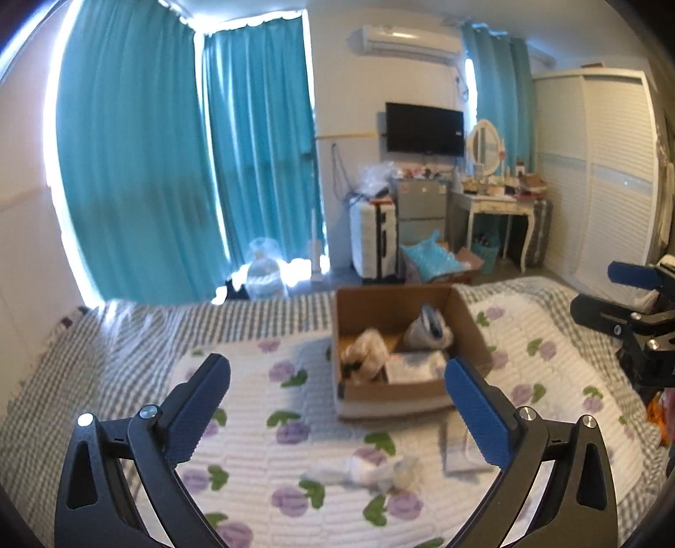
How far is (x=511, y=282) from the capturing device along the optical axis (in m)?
0.61

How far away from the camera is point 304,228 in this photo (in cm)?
223.9

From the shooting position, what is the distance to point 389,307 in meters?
0.45

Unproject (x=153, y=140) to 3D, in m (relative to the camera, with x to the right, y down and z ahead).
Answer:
(-1.039, -0.826, 1.053)

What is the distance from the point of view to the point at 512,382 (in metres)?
0.36

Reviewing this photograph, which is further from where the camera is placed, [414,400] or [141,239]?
[141,239]

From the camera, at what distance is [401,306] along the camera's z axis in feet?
1.49

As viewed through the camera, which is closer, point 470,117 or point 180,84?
point 180,84

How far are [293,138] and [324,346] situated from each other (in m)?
1.97

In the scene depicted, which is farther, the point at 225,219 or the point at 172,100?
the point at 225,219

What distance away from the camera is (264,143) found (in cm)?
187.4

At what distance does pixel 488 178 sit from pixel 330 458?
239.5 cm

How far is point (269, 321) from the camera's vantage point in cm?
54.5

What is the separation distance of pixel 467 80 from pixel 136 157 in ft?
8.61

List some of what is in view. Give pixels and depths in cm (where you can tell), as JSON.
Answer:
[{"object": "brown cardboard box", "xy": [473, 333], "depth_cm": 36.2}, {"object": "clear flat packet", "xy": [462, 447]}, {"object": "cream bundled cloth", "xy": [365, 352], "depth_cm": 36.1}, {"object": "white wardrobe", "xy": [608, 169]}, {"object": "flat labelled packet", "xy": [416, 367], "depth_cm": 36.2}]

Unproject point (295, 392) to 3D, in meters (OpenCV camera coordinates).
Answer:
(-0.063, 0.174, 0.391)

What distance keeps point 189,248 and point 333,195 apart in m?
1.20

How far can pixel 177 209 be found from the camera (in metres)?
1.40
